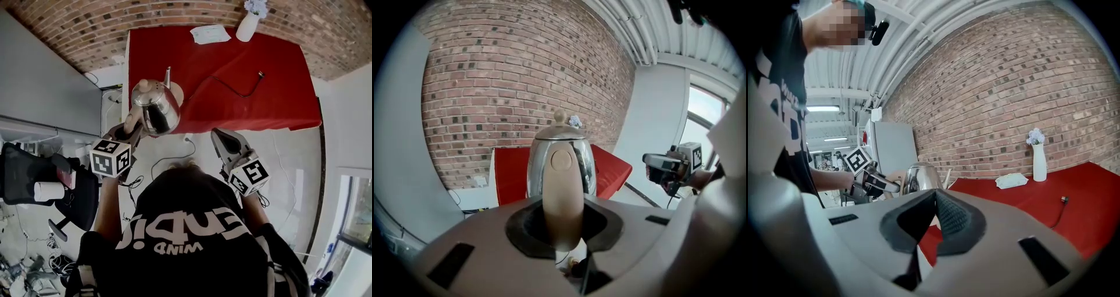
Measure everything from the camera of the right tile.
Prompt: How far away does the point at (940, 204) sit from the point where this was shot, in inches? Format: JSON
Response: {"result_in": 3.6}

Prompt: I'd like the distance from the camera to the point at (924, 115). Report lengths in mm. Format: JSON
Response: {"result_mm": 1109}

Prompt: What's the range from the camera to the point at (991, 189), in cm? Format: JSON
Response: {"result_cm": 49.1}

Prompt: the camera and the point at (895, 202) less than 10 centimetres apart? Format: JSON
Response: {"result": true}

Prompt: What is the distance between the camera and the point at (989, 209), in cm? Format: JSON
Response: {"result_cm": 5.8}

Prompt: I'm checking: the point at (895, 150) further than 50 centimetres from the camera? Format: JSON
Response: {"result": true}

